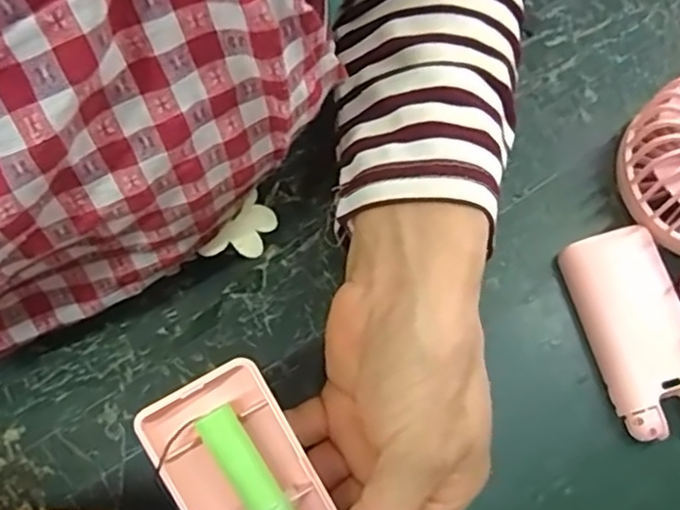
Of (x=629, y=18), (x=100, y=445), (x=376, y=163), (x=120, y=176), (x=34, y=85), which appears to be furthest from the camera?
(x=629, y=18)

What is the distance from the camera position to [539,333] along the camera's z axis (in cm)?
30.0

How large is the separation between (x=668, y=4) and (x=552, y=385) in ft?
0.725

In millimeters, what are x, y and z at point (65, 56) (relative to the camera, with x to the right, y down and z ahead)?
(-68, -50, 171)

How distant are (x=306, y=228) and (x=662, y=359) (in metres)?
0.174

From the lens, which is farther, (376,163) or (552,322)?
(552,322)

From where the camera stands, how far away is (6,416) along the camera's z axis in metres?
0.297

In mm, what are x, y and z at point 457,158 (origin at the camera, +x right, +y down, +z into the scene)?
(43, -35, 240)

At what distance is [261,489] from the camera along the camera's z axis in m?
0.222

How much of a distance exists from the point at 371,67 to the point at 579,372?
0.166m

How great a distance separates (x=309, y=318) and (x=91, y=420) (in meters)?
0.108

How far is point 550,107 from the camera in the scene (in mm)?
340

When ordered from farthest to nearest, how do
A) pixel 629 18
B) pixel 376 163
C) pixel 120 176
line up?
pixel 629 18 > pixel 376 163 > pixel 120 176

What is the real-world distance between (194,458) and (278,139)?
0.382ft

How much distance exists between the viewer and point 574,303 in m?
0.302

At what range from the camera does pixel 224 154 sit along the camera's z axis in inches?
8.82

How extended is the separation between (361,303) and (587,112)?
18.3 centimetres

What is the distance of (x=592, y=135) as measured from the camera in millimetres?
331

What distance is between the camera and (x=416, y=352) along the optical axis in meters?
0.205

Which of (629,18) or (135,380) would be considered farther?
(629,18)

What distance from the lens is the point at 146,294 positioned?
31.2 centimetres

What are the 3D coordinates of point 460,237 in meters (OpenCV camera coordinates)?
(0.042, -0.006, 0.226)
